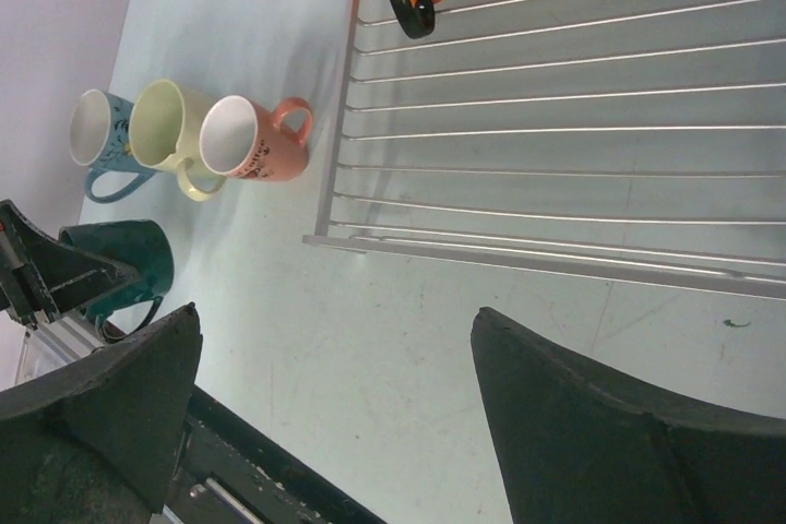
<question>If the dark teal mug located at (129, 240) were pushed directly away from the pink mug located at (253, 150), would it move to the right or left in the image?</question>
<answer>left</answer>
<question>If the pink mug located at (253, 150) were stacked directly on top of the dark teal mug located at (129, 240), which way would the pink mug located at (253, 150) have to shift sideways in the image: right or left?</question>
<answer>left</answer>
